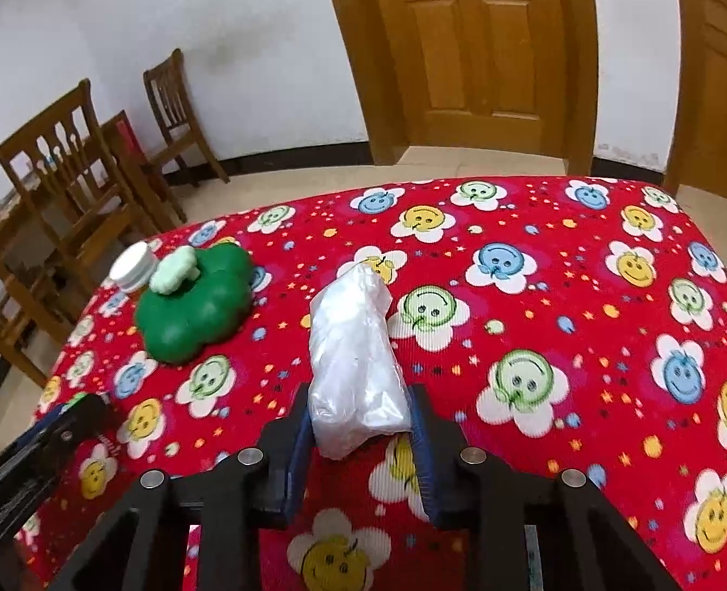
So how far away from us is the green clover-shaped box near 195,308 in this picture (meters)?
Approx. 0.178 m.
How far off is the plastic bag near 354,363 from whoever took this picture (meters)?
Approx. 0.111 m.
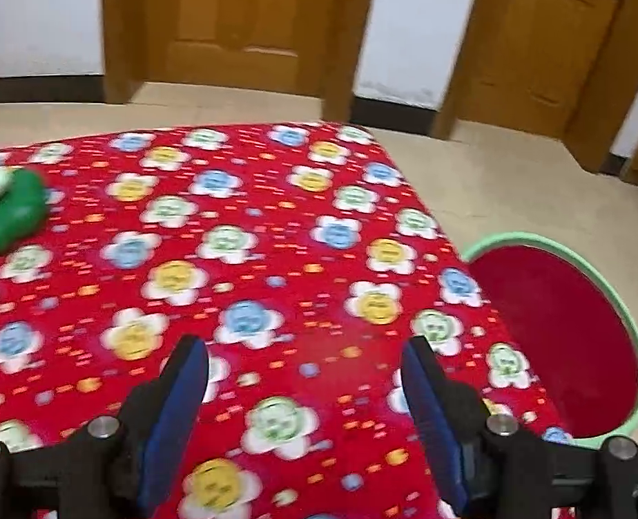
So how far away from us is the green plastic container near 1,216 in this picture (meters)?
Approx. 0.260 m.
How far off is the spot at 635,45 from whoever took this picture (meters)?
Approx. 1.348 m.
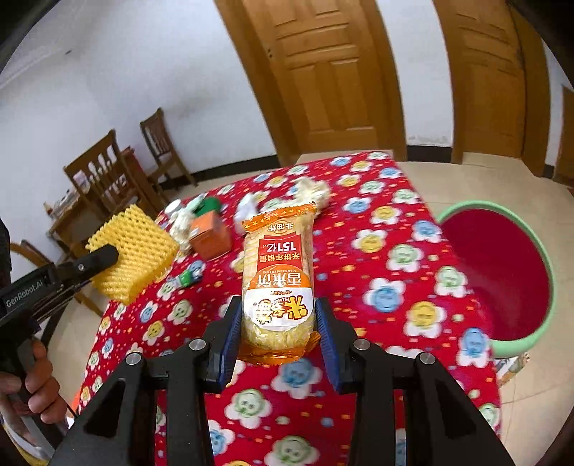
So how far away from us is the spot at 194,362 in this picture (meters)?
Approx. 0.066 m.
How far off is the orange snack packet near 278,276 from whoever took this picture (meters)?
Approx. 0.115 m.
